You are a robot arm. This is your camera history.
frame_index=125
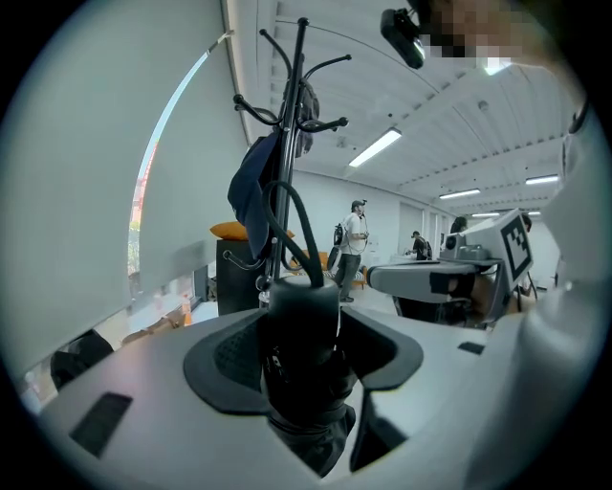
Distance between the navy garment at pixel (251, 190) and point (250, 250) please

659 mm.

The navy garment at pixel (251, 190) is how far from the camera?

246 mm.

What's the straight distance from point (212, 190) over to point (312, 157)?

2374 mm.

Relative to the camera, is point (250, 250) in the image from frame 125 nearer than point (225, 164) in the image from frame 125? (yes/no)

Yes.

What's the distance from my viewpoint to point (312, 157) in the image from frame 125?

2808 mm.

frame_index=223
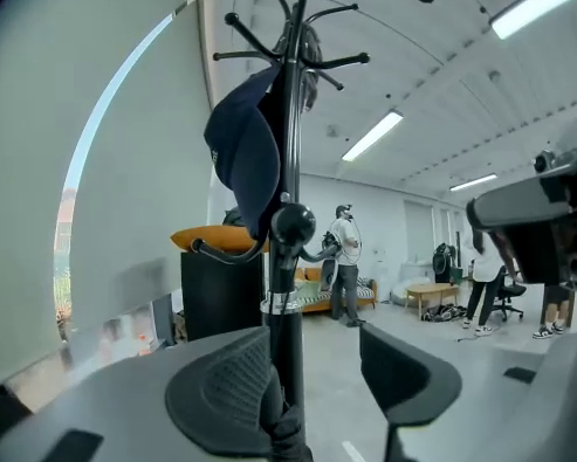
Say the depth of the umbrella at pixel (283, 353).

180 mm.

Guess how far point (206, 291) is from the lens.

701 mm.

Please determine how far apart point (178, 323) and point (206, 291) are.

622 mm.

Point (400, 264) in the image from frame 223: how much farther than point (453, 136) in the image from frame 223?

1554 mm.

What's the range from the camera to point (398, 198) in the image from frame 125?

3717 mm.

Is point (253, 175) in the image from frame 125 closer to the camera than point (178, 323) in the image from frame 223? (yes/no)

Yes.

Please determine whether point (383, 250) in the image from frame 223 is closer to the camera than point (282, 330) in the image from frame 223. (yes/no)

No.

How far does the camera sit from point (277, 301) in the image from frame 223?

191 mm.

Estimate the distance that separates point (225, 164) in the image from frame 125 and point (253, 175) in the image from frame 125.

1411 mm.

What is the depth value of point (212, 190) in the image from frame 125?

1110 mm.

